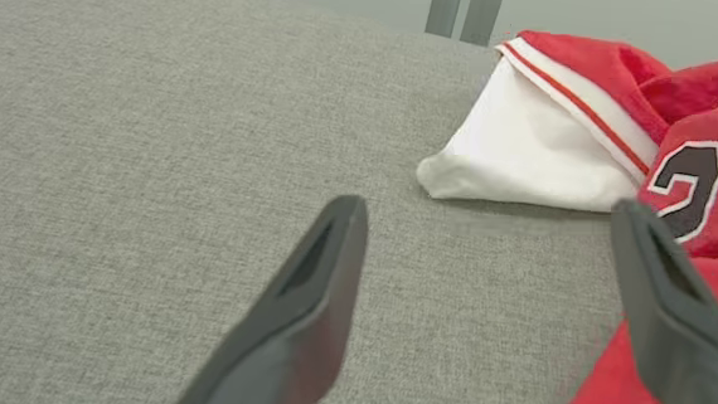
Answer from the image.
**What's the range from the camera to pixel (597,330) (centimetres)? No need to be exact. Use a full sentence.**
The depth of pixel (597,330) is 23 centimetres.

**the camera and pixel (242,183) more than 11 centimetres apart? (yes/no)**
Yes

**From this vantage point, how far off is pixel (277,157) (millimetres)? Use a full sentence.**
Pixel (277,157) has a depth from the camera of 277 millimetres.

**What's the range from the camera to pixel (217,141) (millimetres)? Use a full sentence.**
The camera is separated from pixel (217,141) by 280 millimetres.

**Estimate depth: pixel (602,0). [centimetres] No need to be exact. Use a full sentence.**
In this image, the depth of pixel (602,0) is roughly 67 centimetres.

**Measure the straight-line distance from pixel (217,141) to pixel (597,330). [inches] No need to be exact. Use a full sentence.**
A straight line from pixel (217,141) to pixel (597,330) would be 7 inches long.

